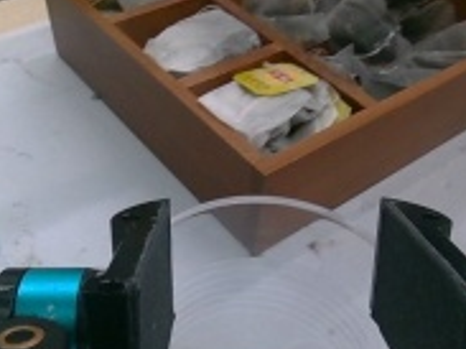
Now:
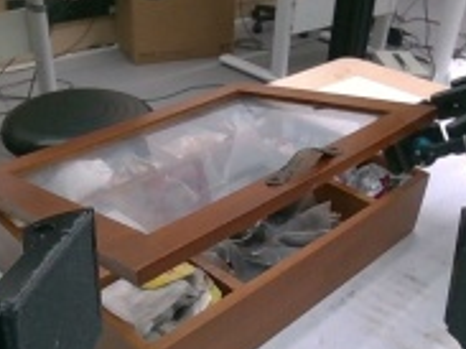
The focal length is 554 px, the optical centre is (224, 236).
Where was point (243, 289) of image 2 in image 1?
[375, 107]
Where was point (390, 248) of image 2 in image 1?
out of view
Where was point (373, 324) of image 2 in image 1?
out of view
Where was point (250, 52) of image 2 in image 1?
out of view
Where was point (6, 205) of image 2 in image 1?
out of view
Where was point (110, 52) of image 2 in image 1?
out of view
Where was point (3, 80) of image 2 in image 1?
out of view
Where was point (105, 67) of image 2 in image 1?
out of view
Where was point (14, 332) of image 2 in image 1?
on the gripper
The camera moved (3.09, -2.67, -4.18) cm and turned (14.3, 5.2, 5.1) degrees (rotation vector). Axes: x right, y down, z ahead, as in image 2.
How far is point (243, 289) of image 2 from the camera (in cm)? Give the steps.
Same point in image 1: (375, 107)
Lens distortion: small
Corrected for the turn = (375, 107) rotated by (-14.3, -5.2, -5.1) degrees = (313, 239)
Disparity in x = 313 − 243 = 70 px
Pixels from centre = 313 − 224 = 89 px
Depth = (focal length × move right − pixels from centre × move ahead) ÷ disparity = (554 × 3.09 − 89 × (-4.18)) ÷ 70 = (1711.86 − (-372.02)) ÷ 70 = 2083.88 ÷ 70 = 29.8 cm
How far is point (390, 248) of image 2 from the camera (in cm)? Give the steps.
Same point in image 1: out of view, so can't triangulate
Depth ≈ 40.9 cm
